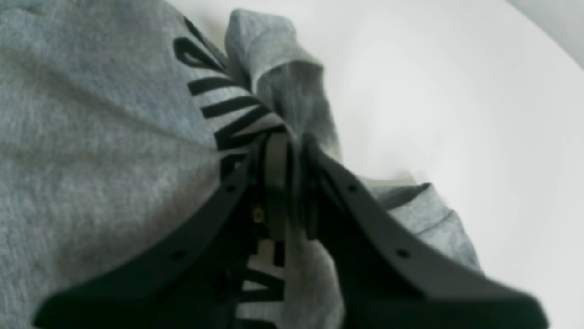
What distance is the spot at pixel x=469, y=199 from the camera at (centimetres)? 20.5
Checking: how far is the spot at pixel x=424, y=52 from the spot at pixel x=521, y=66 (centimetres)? 10.9
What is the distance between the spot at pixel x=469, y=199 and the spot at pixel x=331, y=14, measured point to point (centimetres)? 19.9
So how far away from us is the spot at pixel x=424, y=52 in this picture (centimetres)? 23.4
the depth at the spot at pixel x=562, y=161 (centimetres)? 22.9
